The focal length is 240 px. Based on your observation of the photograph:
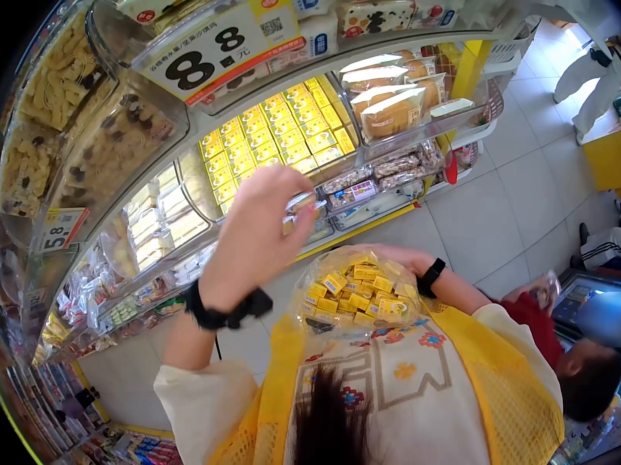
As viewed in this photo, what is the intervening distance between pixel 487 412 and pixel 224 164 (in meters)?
0.471

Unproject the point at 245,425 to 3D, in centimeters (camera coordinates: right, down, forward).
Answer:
(-7.2, 19.7, 18.0)

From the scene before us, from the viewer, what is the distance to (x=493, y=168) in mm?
1163

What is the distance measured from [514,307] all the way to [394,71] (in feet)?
2.185

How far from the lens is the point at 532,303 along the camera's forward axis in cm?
47.3

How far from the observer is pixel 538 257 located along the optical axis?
3.745ft

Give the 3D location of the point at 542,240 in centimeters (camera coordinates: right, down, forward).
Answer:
(170.3, 3.0, 113.3)

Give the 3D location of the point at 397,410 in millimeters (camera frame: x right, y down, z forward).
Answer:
(75, 160, 159)

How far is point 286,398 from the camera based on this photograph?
0.204m

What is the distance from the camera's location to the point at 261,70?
14.5 cm

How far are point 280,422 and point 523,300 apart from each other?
28.45 inches

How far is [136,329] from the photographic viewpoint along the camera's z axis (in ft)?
3.141

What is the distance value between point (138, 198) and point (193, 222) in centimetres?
16.1

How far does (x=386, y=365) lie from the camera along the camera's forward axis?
21.1cm

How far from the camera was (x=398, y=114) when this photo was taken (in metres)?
0.257

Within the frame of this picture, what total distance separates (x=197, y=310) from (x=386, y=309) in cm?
21.9

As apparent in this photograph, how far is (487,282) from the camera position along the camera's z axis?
1238 mm
